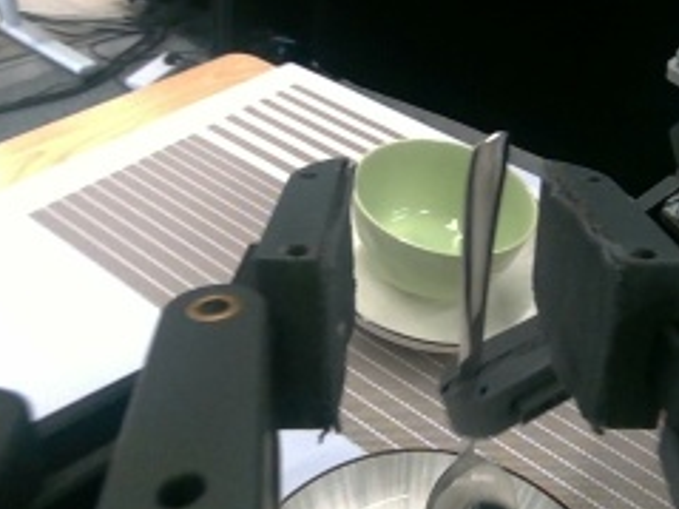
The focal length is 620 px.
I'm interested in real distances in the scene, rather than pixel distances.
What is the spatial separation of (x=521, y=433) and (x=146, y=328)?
0.741ft

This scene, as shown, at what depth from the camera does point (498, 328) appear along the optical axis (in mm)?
390

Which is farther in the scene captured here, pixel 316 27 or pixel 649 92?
pixel 316 27

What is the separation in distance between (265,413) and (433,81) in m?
1.469

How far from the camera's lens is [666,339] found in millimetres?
77

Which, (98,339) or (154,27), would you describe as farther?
(154,27)

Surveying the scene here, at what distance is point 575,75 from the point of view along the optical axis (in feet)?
3.862

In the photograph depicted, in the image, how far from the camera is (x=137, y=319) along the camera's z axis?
0.383m

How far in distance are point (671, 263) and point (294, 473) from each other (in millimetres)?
276

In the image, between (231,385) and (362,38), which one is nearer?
(231,385)

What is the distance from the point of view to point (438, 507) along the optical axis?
0.215m

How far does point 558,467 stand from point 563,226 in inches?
10.99

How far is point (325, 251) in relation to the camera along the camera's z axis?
0.084m

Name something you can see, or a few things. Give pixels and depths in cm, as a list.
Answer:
- metal spoon (481, 254): 16.8 cm

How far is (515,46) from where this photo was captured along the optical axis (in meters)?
1.241

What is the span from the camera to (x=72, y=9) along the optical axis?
2.138 metres

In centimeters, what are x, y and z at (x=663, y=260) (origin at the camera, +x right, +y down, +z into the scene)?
(4.2, 0.1, 7.6)

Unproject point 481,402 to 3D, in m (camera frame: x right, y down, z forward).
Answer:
(0.042, 0.043, 0.178)
